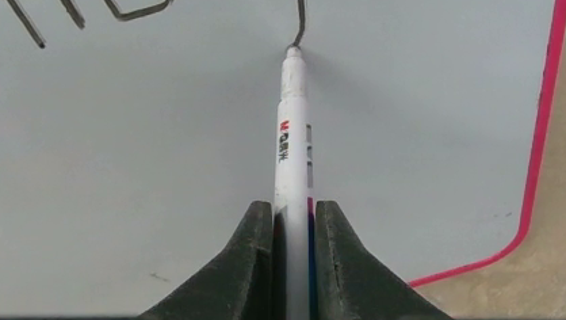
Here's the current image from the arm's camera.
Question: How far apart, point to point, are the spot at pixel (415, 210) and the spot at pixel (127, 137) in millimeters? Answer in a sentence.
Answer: The distance of the spot at pixel (415, 210) from the spot at pixel (127, 137) is about 137 millimeters.

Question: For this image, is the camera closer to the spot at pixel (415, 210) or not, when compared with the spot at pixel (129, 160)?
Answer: No.

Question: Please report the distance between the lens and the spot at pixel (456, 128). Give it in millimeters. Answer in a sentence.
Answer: The spot at pixel (456, 128) has a depth from the camera of 239 millimeters.

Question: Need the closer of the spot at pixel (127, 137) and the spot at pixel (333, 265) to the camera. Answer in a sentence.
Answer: Depth-wise, of the spot at pixel (127, 137) and the spot at pixel (333, 265), the nearer is the spot at pixel (333, 265).

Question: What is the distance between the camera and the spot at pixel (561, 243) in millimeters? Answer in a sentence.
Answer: The depth of the spot at pixel (561, 243) is 345 millimeters.

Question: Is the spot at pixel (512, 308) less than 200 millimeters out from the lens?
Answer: No.

